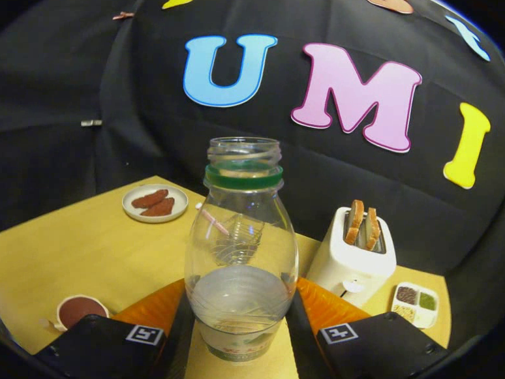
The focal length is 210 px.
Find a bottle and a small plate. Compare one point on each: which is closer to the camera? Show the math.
Bottle: at (241, 260), depth ≈ 9.2 cm
Small plate: at (142, 190), depth ≈ 65.7 cm
Compare the depths: 9.2 < 65.7
Closer: bottle
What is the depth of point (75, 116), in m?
0.736
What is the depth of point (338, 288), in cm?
27.2
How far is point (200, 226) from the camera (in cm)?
9.9
